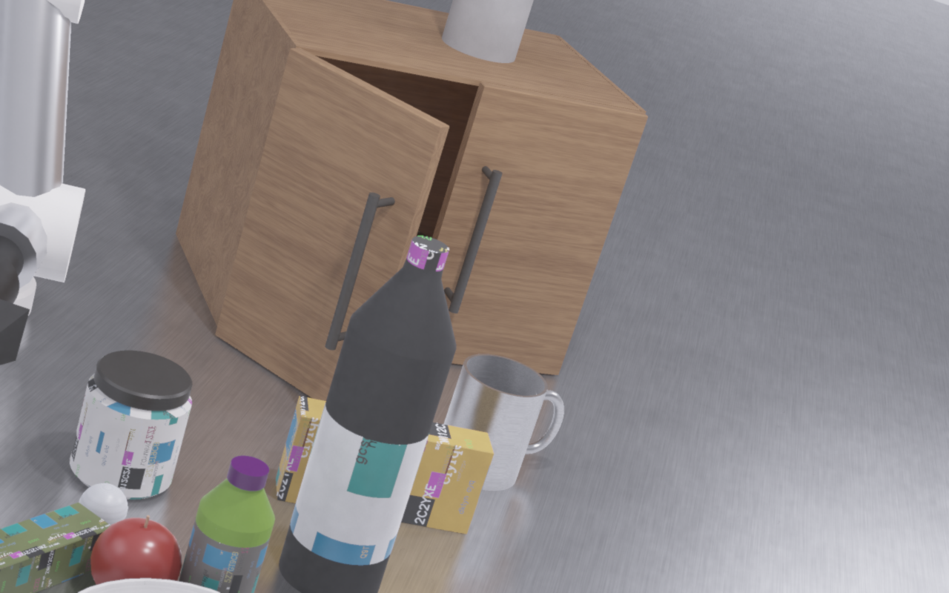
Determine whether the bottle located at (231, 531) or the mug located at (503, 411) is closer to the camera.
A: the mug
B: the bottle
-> B
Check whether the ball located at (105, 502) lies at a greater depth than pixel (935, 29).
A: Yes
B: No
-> B
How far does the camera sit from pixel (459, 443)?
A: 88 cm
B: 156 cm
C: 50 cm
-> B
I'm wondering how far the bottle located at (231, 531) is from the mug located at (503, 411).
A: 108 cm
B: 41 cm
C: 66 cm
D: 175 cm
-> B
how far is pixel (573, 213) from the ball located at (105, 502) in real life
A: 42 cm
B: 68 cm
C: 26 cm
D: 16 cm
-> B
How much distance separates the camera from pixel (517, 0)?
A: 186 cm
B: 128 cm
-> A
